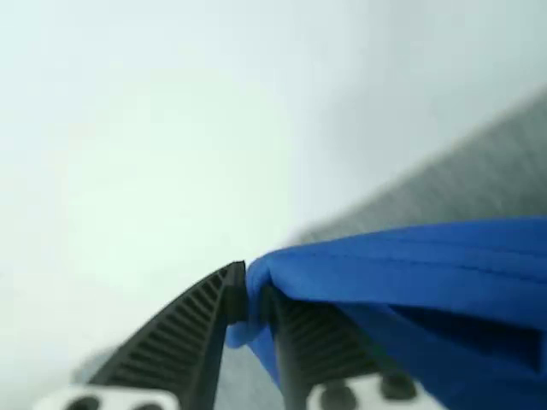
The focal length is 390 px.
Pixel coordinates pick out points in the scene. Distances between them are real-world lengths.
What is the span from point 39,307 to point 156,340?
42.7cm

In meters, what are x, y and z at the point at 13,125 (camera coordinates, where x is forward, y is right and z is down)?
(0.354, -0.237, -0.073)

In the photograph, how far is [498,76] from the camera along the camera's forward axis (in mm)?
364

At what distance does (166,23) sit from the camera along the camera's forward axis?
13.20 inches

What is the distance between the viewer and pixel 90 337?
1.597 ft

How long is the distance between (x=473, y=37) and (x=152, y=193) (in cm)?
33.8

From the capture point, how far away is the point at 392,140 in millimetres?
390

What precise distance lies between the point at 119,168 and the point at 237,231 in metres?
0.136

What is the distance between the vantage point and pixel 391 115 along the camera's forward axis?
37.9cm

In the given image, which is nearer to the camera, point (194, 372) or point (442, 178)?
point (194, 372)

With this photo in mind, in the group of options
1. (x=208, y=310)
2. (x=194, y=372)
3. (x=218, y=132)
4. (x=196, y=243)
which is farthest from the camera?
(x=196, y=243)

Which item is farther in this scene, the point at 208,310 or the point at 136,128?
the point at 136,128

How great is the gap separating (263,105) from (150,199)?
14.8cm

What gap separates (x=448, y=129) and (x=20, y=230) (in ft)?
1.430

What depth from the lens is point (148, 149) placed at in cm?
37.3

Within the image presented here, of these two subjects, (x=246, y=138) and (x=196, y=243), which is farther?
(x=196, y=243)

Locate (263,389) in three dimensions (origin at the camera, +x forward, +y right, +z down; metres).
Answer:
(0.348, -0.008, 0.166)

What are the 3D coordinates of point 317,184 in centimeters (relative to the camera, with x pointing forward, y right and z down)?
(40.8, 4.8, -2.3)

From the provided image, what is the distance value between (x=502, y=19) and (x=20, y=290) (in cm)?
55.7

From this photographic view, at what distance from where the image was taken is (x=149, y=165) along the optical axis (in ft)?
1.242

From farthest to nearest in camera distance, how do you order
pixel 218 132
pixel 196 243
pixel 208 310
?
pixel 196 243, pixel 218 132, pixel 208 310

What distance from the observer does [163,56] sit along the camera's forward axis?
0.343 metres

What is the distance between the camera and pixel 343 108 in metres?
0.374
